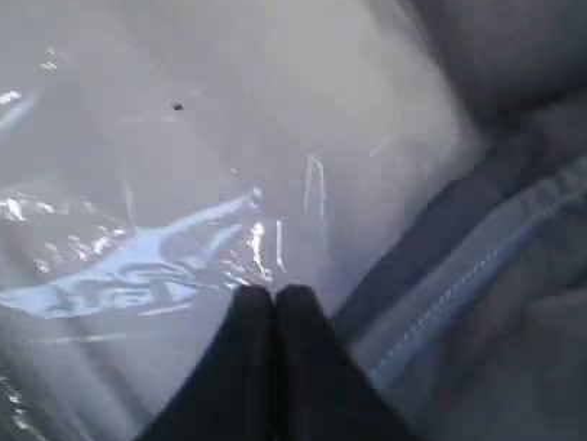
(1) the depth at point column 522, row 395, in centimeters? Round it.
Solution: About 25 cm
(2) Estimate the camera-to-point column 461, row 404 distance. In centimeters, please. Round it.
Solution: About 23 cm
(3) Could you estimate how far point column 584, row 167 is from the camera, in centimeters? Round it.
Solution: About 26 cm
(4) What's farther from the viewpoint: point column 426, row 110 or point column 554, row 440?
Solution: Point column 426, row 110
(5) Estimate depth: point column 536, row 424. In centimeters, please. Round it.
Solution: About 25 cm
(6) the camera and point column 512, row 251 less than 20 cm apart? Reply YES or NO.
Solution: NO
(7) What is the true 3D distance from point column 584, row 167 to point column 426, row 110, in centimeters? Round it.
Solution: About 7 cm
